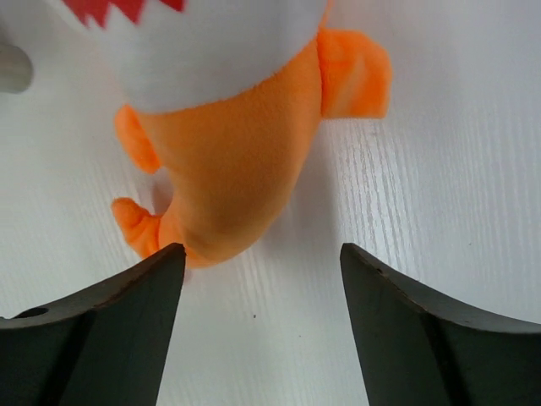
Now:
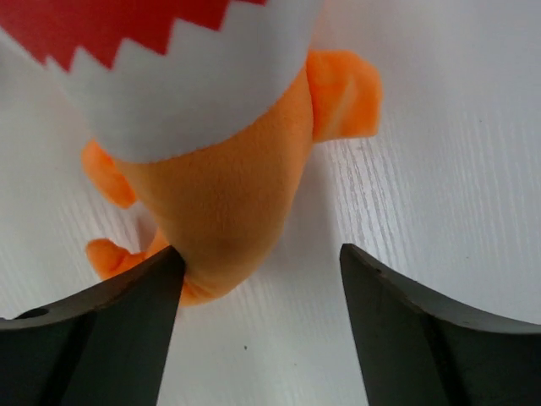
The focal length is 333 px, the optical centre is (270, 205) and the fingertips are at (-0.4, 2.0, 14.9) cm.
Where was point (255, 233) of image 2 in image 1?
[260, 197]
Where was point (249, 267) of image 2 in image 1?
[255, 233]
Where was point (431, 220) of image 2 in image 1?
[437, 206]
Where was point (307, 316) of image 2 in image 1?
[309, 289]
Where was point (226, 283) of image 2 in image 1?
[231, 248]
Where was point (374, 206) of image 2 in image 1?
[384, 190]
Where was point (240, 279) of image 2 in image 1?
[245, 245]
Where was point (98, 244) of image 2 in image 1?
[122, 201]
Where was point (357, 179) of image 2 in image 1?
[369, 163]
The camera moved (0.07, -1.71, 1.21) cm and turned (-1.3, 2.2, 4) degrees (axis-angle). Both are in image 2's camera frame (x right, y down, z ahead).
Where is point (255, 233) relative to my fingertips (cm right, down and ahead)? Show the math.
Match in image 1: (260, 197)
Lens distortion: small
Without the rotation = (260, 197) rotated by (1.3, -2.2, -4) degrees = (246, 191)
Parallax in y = 191 - 233 = -42 px
Pixels from centre = 191 - 205 = -14 px
Depth = (focal length × move down - pixels from centre × move ahead) / parallax = (333 × (-1.71) - (-14) × 1.21) / (-42) = (-569.43 - (-16.94)) / (-42) = -552.49 / (-42) = 13.2 cm
Right of the camera = (x - centre x) × depth / focal length = (255 - 270) × 13.2 / 333 = -0.6 cm
Down from the camera = (y - centre y) × depth / focal length = (233 - 205) × 13.2 / 333 = 1.1 cm
From the fingertips = (right, down, depth) - fingertips = (-0.6, 1.1, 13.2) - (-0.4, 2.0, 14.9) = (-0.2, -0.9, -1.7) cm
Would the fingertips close on that exact spot? no
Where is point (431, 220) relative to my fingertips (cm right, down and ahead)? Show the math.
Match in image 1: (437, 206)
Lens distortion: small
Without the rotation = (437, 206) rotated by (1.3, -2.2, -4) degrees = (421, 187)
Parallax in y = 187 - 220 = -33 px
Pixels from centre = 187 - 205 = -18 px
Depth = (focal length × move down - pixels from centre × move ahead) / parallax = (333 × (-1.71) - (-18) × 1.21) / (-33) = (-569.43 - (-21.78)) / (-33) = -547.65 / (-33) = 16.6 cm
Right of the camera = (x - centre x) × depth / focal length = (431 - 270) × 16.6 / 333 = 8.0 cm
Down from the camera = (y - centre y) × depth / focal length = (220 - 205) × 16.6 / 333 = 0.7 cm
From the fingertips = (right, down, depth) - fingertips = (8.0, 0.7, 16.6) - (-0.4, 2.0, 14.9) = (8.4, -1.3, 1.7) cm
Would the fingertips close on that exact spot? no
